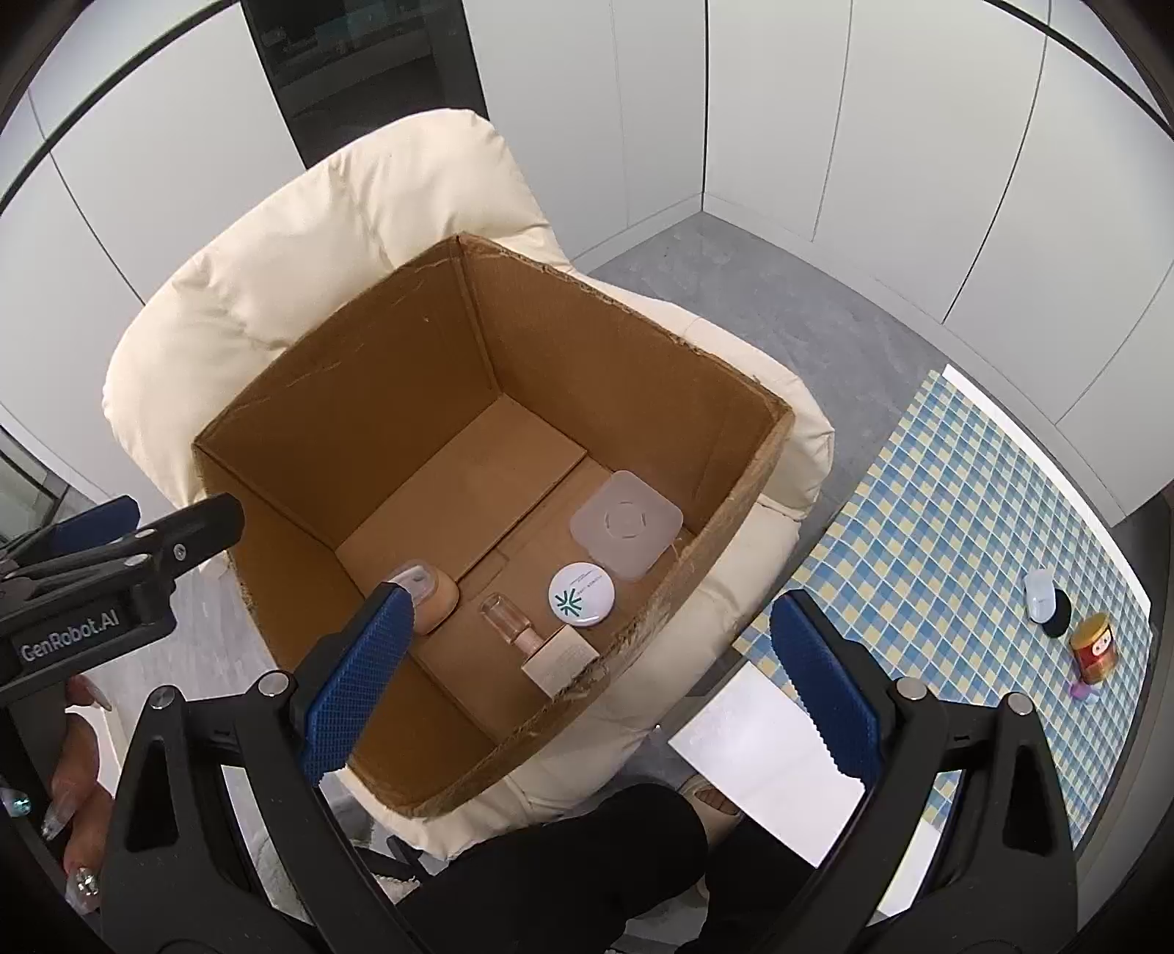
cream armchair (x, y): (353, 221)
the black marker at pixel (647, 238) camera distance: Not found
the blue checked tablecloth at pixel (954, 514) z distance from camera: 0.348 metres
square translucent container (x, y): (626, 525)
